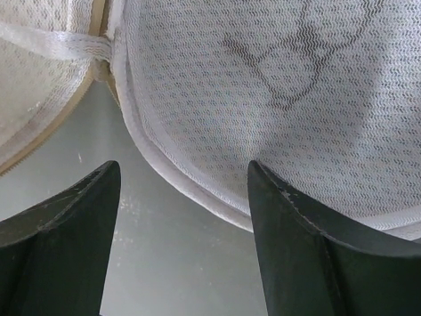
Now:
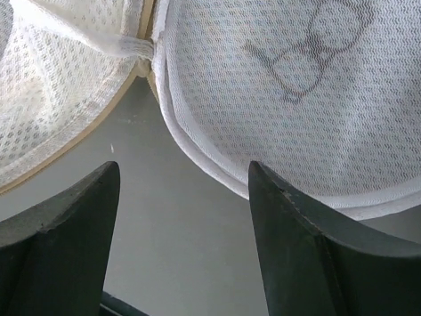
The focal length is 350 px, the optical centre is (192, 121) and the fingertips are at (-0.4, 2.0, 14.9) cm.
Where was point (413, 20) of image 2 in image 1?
out of view
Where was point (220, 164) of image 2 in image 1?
[197, 181]
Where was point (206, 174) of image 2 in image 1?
[180, 194]
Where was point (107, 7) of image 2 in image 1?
out of view
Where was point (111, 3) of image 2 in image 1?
out of view
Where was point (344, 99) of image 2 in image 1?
[345, 106]
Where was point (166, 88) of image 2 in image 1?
[130, 94]
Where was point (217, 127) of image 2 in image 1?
[194, 137]
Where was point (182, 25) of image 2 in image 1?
[145, 17]
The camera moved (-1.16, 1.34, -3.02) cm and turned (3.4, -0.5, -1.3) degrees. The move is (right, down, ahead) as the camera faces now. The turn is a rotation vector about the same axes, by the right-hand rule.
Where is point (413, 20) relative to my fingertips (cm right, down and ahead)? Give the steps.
In image 1: out of view, so can't triangulate
Depth ≈ 14.2 cm
Right of the camera ≈ 9.1 cm
Down from the camera ≈ -4.2 cm
Offset = (right, down, depth) - fingertips = (9.1, -4.2, 14.2) - (-0.4, 2.0, 14.9) = (9.5, -6.2, -0.7) cm
Between the fingers? no
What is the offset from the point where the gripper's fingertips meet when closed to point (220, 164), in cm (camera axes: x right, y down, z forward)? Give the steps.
In image 1: (197, 181)
Lens distortion: small
With the camera's turn undone = (197, 181) rotated by (-3.4, 0.5, 1.3) degrees = (199, 203)
Shift in y = 203 - 164 = 39 px
Pixels from centre = 203 - 121 = 82 px
Depth = (focal length × move down - pixels from centre × move ahead) / shift = (350 × 1.34 - 82 × (-3.02)) / 39 = (469 - (-247.64)) / 39 = 716.64 / 39 = 18.4 cm
Right of the camera = (x - centre x) × depth / focal length = (220 - 192) × 18.4 / 350 = 1.5 cm
Down from the camera = (y - centre y) × depth / focal length = (164 - 121) × 18.4 / 350 = 2.3 cm
Offset = (right, down, depth) - fingertips = (1.5, 2.3, 18.4) - (-0.4, 2.0, 14.9) = (1.9, 0.3, 3.5) cm
Between the fingers? no
